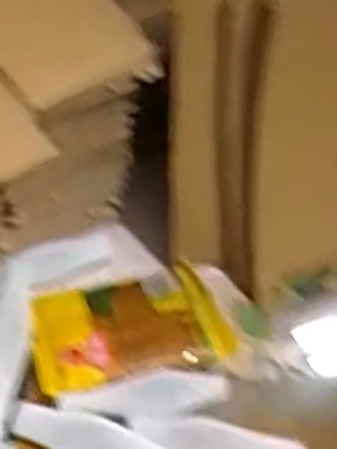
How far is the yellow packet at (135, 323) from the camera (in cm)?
56.6
